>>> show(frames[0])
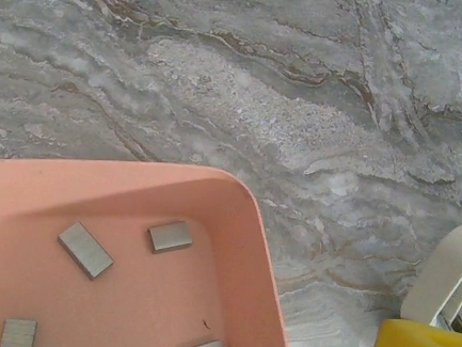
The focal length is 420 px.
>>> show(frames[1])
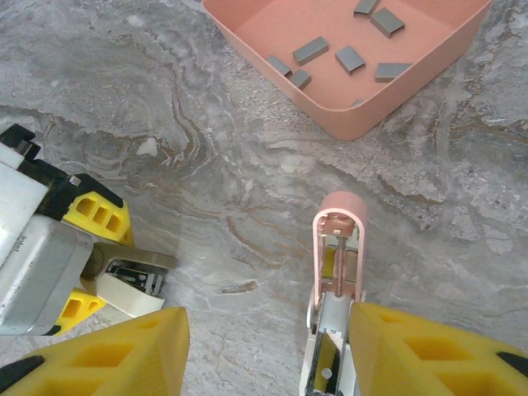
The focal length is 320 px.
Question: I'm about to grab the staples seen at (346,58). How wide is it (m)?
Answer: 0.015 m.

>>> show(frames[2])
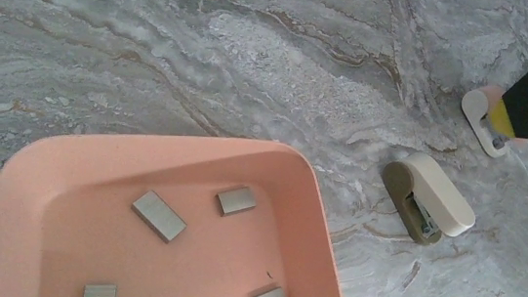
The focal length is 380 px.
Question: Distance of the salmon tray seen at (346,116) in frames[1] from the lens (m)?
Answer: 0.184 m.

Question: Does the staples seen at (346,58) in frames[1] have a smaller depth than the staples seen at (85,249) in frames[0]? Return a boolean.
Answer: False

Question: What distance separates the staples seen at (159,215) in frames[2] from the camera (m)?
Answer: 0.191 m.

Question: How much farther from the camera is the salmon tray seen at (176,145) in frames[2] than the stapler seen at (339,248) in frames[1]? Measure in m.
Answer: 0.023 m.

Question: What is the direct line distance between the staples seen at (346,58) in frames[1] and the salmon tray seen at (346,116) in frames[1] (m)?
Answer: 0.082 m.

